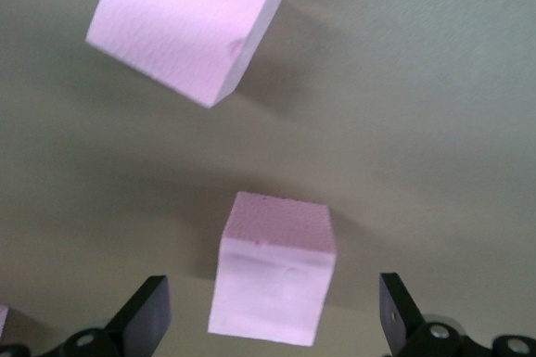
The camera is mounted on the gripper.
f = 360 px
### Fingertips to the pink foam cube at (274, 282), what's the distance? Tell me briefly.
2.4 cm in a straight line.

